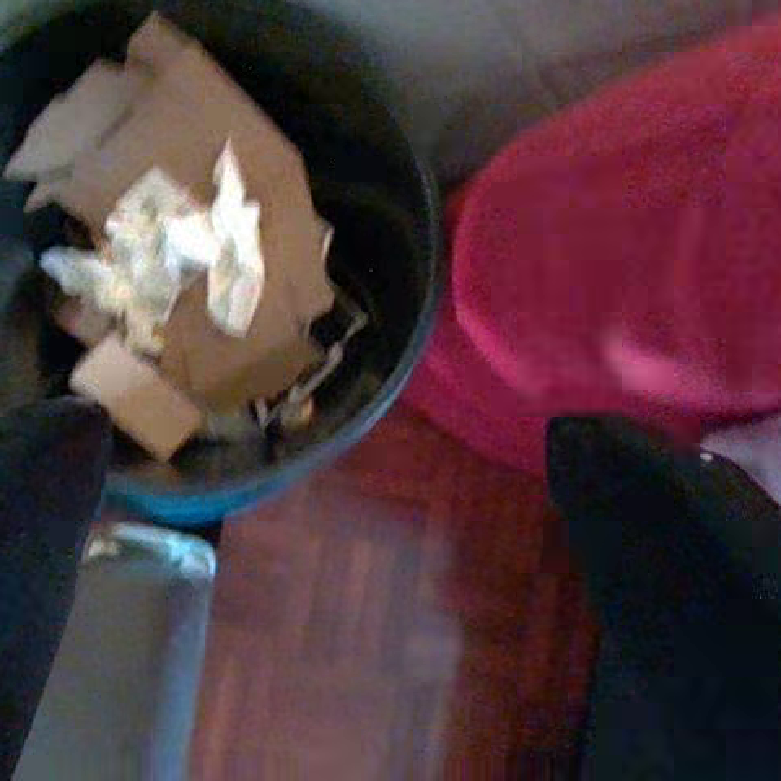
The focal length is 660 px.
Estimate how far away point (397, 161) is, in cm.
37.9
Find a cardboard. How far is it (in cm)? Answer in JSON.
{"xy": [143, 405], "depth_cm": 41.3}
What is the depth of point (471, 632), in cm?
63.6
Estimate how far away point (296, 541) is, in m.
0.625
